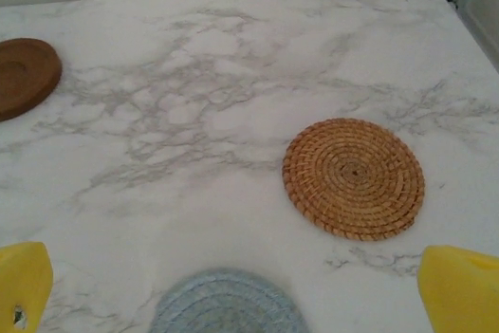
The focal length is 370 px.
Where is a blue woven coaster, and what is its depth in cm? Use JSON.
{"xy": [223, 305], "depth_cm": 24.0}
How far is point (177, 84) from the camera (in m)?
0.365
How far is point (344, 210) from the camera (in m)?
0.273
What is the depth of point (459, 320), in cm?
7.9
